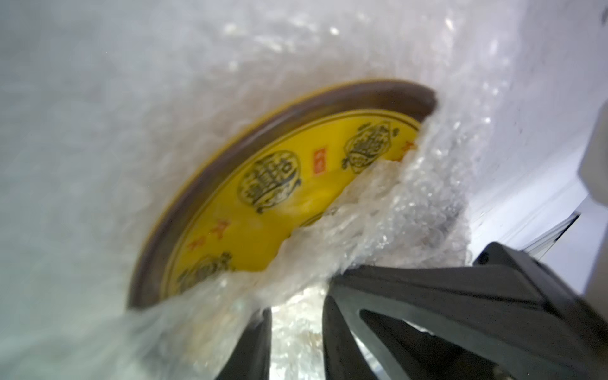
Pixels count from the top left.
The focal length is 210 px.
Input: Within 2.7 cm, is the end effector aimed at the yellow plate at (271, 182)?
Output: no
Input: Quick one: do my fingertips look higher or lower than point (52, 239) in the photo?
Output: lower
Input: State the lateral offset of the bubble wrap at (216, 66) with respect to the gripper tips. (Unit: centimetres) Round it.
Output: left by 2 cm
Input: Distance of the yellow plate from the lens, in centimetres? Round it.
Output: 7 cm
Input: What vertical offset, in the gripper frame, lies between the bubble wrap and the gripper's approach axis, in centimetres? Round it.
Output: up by 9 cm
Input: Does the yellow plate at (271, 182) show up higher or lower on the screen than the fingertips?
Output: higher
